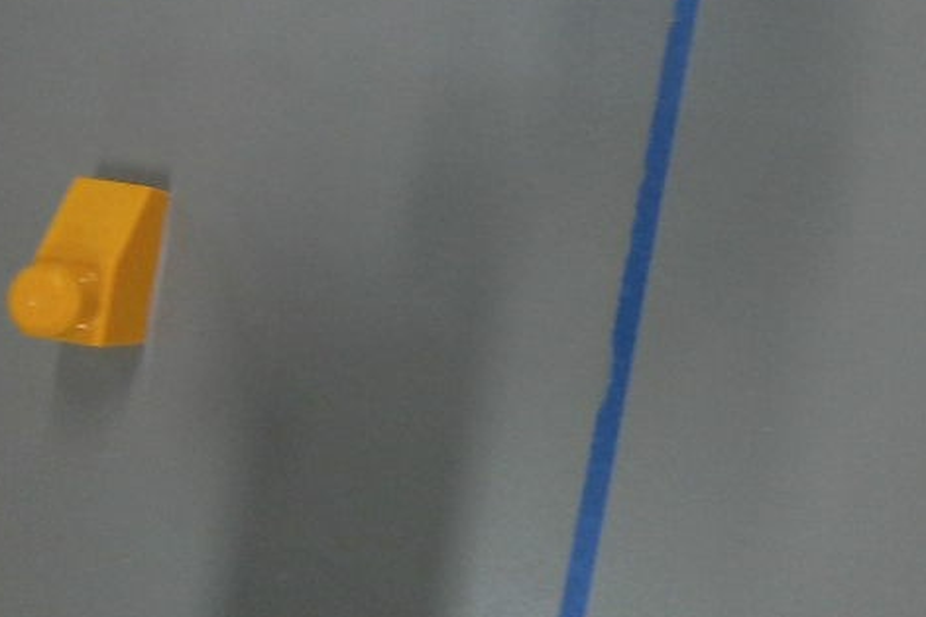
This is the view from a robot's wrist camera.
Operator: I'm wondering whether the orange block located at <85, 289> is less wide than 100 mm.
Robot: yep
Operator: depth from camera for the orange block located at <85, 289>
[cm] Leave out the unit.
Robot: 32.7
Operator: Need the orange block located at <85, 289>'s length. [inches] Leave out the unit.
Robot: 2.6
